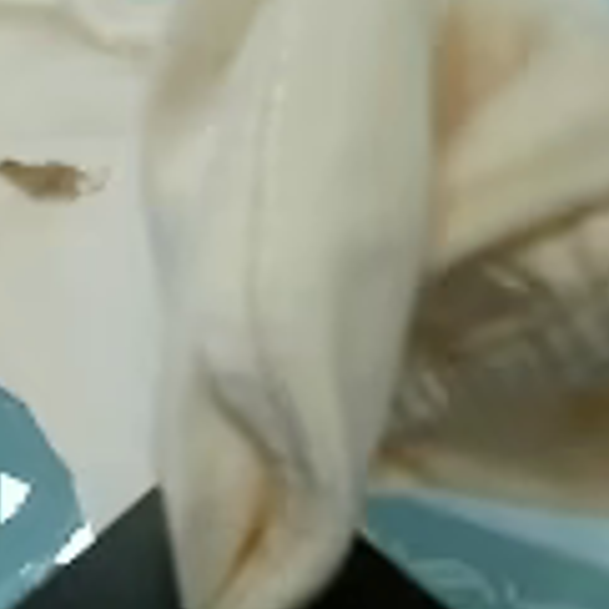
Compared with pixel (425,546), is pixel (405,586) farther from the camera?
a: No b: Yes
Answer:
a: No
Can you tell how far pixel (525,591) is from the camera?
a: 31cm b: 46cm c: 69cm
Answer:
a: 31cm
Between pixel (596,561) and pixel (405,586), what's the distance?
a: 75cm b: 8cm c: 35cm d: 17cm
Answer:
d: 17cm
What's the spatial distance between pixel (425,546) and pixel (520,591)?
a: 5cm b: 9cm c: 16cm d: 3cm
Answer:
d: 3cm
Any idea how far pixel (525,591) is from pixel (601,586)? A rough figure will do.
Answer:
2cm.
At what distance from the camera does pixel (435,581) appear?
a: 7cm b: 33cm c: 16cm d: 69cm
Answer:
b: 33cm
